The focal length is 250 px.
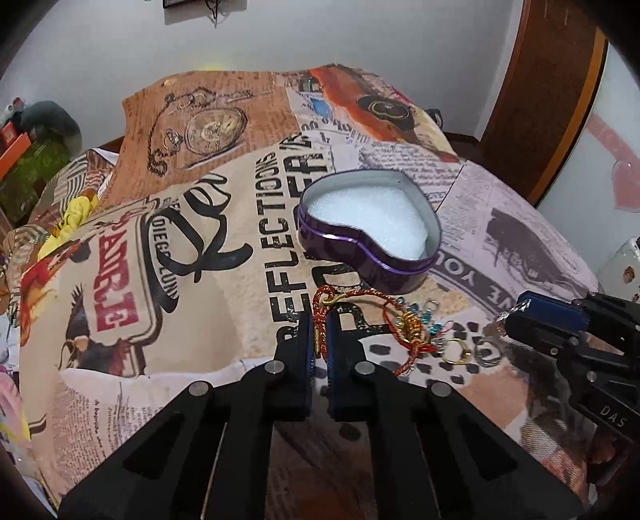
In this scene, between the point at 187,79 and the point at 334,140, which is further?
the point at 187,79

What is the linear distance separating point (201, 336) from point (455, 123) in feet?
7.217

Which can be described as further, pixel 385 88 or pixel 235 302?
pixel 385 88

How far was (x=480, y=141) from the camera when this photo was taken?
1.648 m

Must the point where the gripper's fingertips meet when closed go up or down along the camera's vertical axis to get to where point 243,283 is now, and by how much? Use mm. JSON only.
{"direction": "up", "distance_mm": 19}

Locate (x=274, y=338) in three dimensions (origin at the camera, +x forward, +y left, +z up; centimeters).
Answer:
(12.3, 2.5, -4.2)

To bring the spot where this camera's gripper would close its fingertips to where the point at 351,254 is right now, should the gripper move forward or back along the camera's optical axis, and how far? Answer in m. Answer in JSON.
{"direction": "forward", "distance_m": 0.030}

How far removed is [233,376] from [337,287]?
8.4cm

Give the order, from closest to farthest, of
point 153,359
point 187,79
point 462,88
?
point 153,359, point 187,79, point 462,88

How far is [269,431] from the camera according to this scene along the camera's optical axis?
60 mm

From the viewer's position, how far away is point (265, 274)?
151mm

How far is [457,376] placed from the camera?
0.116 m

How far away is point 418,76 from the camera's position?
3.947 ft

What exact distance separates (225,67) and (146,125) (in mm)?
909

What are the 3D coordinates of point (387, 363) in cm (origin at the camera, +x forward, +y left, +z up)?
(11.9, -3.5, -5.6)

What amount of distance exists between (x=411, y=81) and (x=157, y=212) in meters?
1.706

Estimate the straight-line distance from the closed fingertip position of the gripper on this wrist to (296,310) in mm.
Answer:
16

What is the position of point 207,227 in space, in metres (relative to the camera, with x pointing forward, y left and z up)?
(0.206, 0.103, 0.027)

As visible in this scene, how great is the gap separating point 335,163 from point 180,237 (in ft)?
0.545

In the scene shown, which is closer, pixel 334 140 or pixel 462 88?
pixel 334 140

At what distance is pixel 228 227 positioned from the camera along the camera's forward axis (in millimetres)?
179

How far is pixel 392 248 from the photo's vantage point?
0.152 meters

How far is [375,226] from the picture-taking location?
16.7cm

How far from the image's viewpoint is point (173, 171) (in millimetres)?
359

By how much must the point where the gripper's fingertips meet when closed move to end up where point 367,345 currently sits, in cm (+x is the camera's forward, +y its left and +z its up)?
(-0.3, -2.5, -1.3)

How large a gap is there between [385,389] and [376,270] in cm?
9.0

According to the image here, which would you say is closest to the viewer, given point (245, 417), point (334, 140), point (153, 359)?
point (245, 417)
